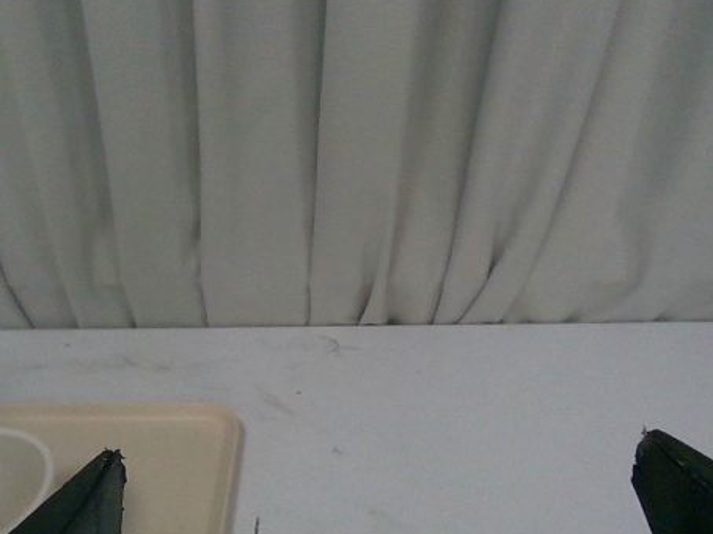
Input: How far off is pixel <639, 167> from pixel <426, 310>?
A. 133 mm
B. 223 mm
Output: B
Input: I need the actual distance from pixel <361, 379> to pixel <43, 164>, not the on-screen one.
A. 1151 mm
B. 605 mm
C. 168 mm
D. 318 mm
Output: D
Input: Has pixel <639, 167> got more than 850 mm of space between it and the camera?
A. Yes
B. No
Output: B
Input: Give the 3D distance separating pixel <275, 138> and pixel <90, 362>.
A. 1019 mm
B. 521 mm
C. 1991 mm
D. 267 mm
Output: D
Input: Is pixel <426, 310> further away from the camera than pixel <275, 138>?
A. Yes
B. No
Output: A
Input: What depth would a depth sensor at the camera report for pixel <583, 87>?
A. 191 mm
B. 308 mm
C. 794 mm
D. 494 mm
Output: D
